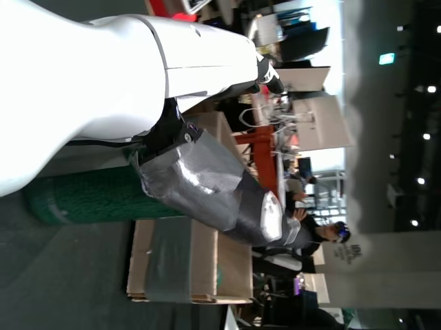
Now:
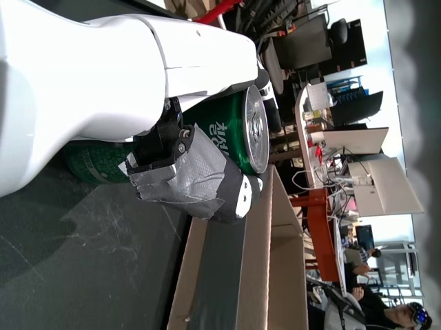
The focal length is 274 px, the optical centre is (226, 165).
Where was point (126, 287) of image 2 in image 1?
[90, 231]
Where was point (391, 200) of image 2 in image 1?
[328, 135]
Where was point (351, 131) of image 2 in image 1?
[297, 69]
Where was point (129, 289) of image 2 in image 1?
[93, 232]
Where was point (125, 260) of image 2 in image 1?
hidden
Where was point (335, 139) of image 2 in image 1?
[282, 77]
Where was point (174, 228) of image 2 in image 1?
hidden
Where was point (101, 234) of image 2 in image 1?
hidden
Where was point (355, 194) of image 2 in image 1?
[297, 129]
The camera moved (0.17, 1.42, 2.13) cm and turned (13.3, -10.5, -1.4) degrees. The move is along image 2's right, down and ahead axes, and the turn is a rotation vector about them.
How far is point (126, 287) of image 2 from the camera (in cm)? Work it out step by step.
Same point in image 1: (90, 231)
Lens distortion: small
Without the rotation = (90, 231) rotated by (-13.3, 10.5, 1.4) degrees = (137, 293)
Parallax in x = 137 - 126 = 11 px
Pixels from centre = 137 - 226 = -89 px
Depth = (focal length * move right - pixels from centre * move ahead) / parallax = (274 * 0.17 - (-89) * 2.13) / 11 = (46.58 - (-189.57)) / 11 = 236.15 / 11 = 21.5 cm
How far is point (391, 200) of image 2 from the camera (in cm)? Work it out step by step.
Same point in image 1: (328, 135)
Lens distortion: small
Without the rotation = (328, 135) rotated by (-13.3, 10.5, 1.4) degrees = (391, 203)
Parallax in y = 203 - 200 = 3 px, too small to triangulate
Estimated depth ~ 149.9 cm
